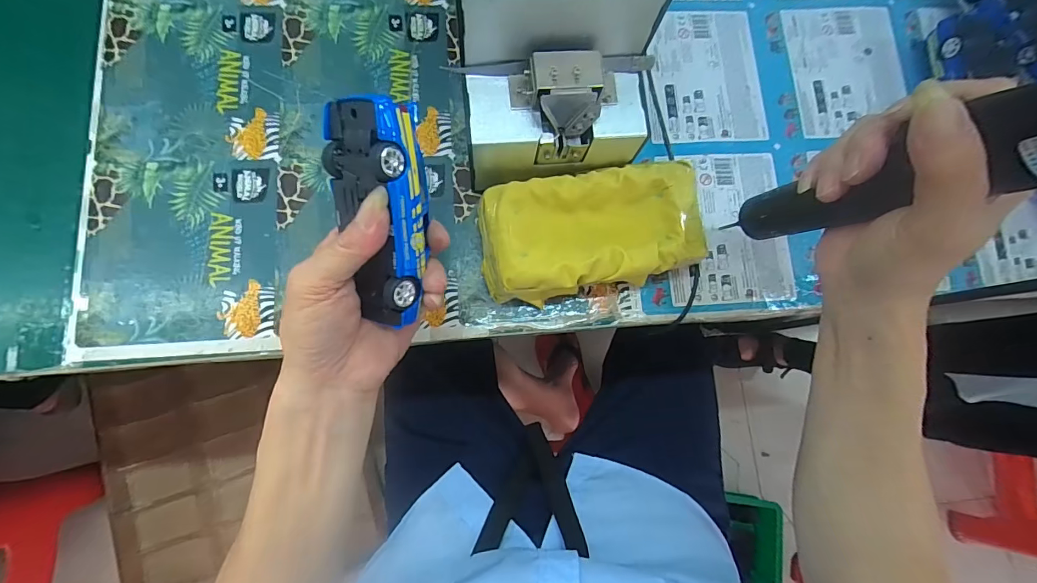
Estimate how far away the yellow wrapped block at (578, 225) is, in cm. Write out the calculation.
Endpoints: (481, 252), (701, 217)
True span ≈ 17.4 cm
Span in pixels = √((701 - 481)² + (252 - 217)²) = 223 px
Focal length ≈ 440 px
Depth = focal length × true span / span in pixels = 440 × 17.4 / 223 = 34.3 cm
